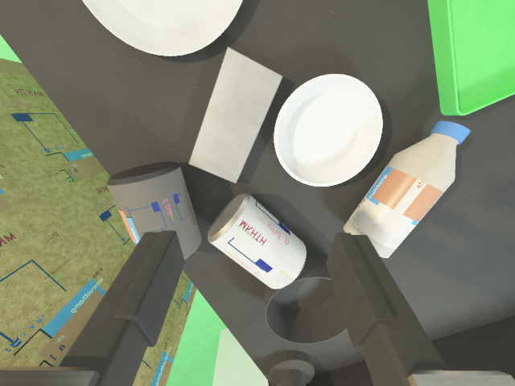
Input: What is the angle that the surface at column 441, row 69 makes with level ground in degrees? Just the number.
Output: 90
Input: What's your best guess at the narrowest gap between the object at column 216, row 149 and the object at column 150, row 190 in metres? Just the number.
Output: 0.010
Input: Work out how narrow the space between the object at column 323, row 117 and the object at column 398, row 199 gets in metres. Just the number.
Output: 0.025
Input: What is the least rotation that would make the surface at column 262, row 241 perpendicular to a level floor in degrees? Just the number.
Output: 61
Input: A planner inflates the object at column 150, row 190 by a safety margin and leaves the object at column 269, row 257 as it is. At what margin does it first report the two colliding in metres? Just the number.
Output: 0.013
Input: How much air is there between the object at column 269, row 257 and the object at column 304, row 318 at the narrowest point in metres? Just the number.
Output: 0.005
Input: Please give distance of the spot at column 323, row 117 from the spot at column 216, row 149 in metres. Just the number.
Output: 0.131
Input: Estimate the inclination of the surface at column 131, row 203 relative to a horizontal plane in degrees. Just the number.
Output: 5
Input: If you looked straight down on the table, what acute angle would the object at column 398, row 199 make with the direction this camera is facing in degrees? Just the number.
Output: 28
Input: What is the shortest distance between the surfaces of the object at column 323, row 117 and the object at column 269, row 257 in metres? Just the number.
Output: 0.051
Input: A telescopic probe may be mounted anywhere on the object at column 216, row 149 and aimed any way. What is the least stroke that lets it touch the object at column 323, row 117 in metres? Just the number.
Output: 0.013
